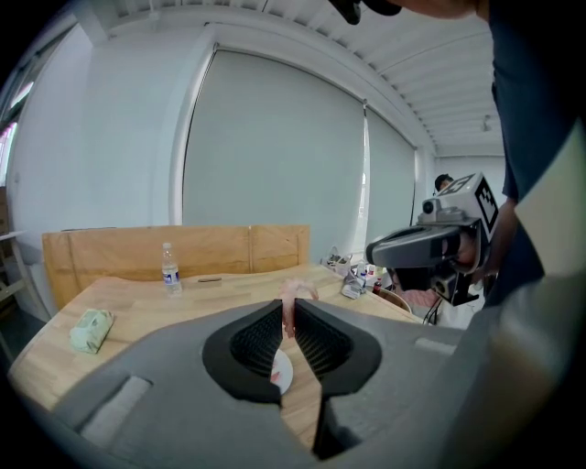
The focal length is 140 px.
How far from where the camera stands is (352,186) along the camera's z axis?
57.40 inches

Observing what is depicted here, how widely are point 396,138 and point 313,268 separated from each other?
2613 millimetres

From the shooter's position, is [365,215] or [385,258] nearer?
[385,258]

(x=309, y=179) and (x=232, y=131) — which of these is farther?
(x=309, y=179)

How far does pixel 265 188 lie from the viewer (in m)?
1.04

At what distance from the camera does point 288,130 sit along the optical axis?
3.376ft

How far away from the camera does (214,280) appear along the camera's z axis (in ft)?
2.12

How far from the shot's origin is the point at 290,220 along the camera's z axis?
3.899 ft

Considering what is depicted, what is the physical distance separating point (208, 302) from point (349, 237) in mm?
1515

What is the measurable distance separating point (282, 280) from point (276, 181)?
2.496ft

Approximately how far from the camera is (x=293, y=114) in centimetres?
101.3

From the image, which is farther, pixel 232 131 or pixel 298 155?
pixel 298 155

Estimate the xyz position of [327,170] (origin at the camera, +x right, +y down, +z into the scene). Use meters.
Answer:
(0.347, -0.607, 1.272)

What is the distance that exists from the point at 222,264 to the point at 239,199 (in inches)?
19.09

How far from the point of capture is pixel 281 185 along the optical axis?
1.09 meters

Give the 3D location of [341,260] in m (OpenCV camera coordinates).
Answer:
(0.507, 0.293, 1.367)

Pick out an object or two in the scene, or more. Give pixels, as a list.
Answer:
- plate (284, 372)

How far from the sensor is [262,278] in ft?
2.39
